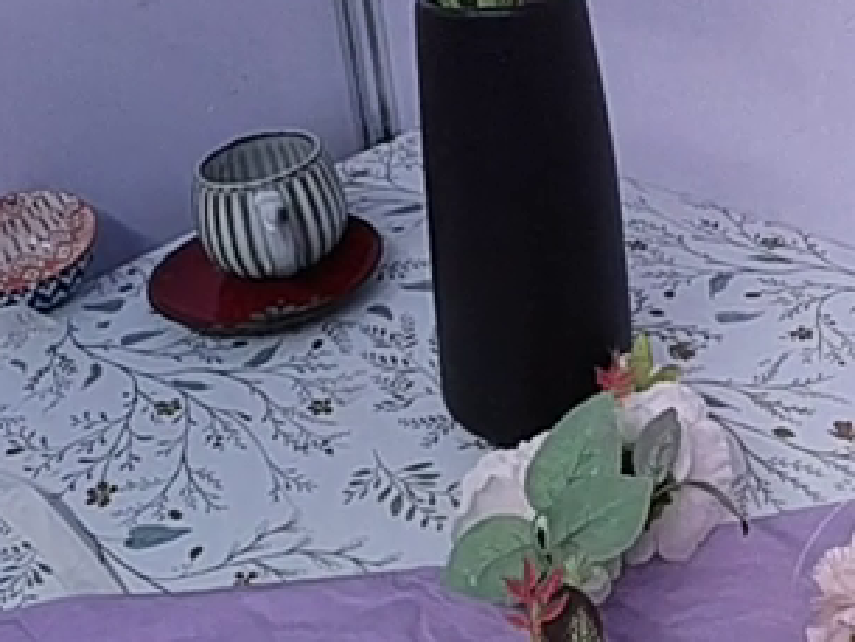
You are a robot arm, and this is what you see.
**Question:** The camera is staying still. Which way should the small patterned bowl near x=21, y=250 move so it's centred from side to side in the photo?
(a) left (b) right
**Answer:** b

**Question:** Compared with 70 millimetres, is the striped cup narrower?
(a) Yes (b) No
**Answer:** b

**Question:** Thinking about the striped cup, would the tall matte black tapered vase need to go farther away from the camera or closer to the camera to end up in the same spot?
(a) closer (b) farther
**Answer:** b

**Question:** Compared with the small patterned bowl near x=21, y=250, which side is the tall matte black tapered vase on in the image, left or right?
(a) right (b) left
**Answer:** a

